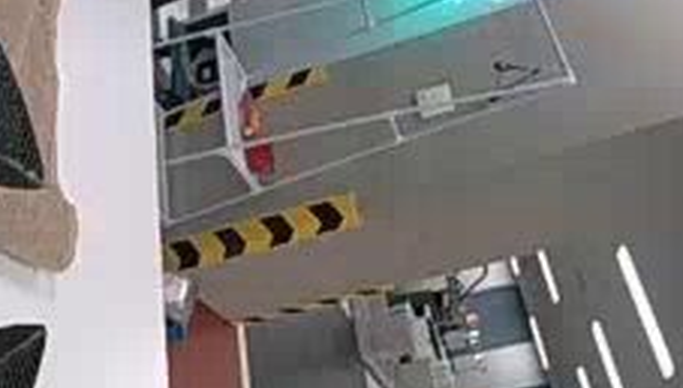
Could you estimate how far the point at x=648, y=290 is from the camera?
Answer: 6.00 metres
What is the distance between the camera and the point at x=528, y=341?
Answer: 14.66 metres
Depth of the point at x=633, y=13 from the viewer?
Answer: 2.42 metres
